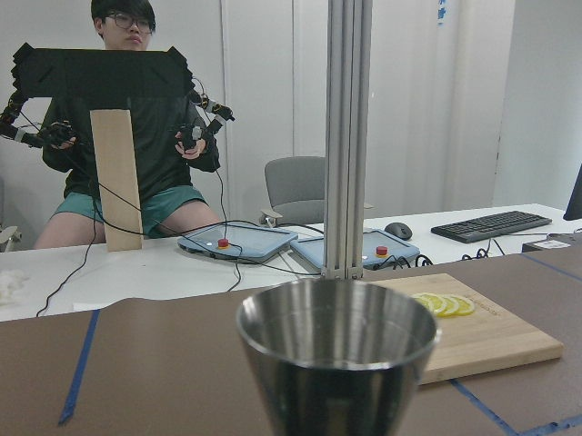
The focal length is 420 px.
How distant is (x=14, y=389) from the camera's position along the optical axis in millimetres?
460

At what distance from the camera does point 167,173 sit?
156.9 centimetres

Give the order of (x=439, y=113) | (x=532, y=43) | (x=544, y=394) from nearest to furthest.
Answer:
(x=544, y=394) < (x=532, y=43) < (x=439, y=113)

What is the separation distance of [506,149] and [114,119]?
210.3cm

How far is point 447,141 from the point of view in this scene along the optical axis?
8.880 ft

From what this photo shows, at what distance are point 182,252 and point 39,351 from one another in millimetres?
682

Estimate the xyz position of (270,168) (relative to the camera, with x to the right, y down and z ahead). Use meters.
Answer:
(-0.112, -0.276, 2.252)

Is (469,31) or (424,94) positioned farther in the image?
(424,94)

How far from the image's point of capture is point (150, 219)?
59.73 inches

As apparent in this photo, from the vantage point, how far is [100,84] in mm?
1104

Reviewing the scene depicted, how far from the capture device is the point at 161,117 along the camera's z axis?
60.83 inches

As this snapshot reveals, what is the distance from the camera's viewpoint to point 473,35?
2.422m

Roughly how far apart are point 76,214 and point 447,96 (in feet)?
7.293

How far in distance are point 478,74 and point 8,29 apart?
8.190ft

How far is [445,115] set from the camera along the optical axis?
2.665 metres

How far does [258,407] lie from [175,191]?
1.215m

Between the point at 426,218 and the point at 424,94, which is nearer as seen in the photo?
the point at 426,218

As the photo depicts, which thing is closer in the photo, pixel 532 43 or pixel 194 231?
pixel 194 231

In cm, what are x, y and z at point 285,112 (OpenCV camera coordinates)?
(-3.4, -67.1, 261.9)

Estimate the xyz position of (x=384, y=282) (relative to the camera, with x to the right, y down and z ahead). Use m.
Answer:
(0.152, 0.102, 0.696)

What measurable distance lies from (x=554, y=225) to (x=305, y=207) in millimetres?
1216

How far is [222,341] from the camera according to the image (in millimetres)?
552

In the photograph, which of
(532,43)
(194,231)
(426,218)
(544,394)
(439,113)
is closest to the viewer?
(544,394)
